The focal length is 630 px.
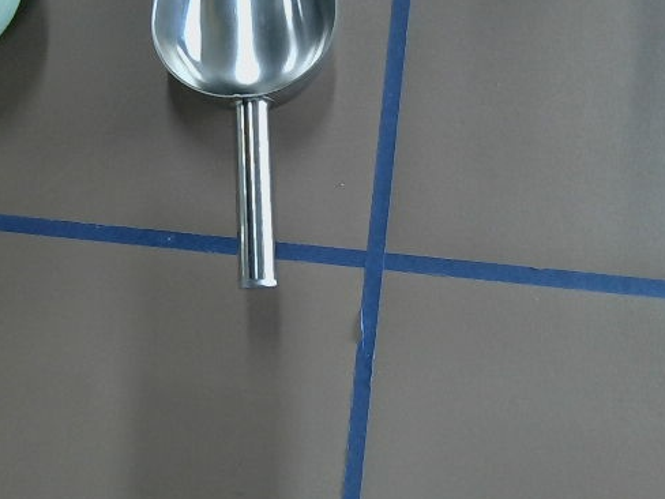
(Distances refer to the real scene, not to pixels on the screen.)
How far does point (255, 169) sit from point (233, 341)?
10.6cm

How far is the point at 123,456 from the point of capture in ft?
1.183

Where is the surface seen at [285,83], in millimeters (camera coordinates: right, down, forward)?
(-24, -83, 312)

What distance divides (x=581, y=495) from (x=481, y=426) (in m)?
0.065

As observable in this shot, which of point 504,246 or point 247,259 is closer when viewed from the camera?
point 247,259

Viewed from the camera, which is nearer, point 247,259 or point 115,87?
point 247,259

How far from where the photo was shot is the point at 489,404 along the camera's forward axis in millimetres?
357

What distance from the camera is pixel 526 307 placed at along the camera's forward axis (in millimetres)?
357

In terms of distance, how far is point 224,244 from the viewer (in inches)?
14.17

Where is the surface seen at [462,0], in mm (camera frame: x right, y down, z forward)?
(74, -142, 358)

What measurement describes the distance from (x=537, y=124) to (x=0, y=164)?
0.312 meters

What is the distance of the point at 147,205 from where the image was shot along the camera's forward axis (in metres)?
0.361

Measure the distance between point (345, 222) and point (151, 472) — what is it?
0.590 feet

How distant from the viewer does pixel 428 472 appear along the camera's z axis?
1.173ft

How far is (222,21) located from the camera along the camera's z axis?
0.335m

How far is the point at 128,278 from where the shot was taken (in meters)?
0.361

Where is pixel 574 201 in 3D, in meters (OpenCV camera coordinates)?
(0.134, -0.027, 0.356)

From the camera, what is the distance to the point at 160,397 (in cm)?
36.0

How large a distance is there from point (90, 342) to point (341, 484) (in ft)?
0.538

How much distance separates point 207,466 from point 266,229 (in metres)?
0.148
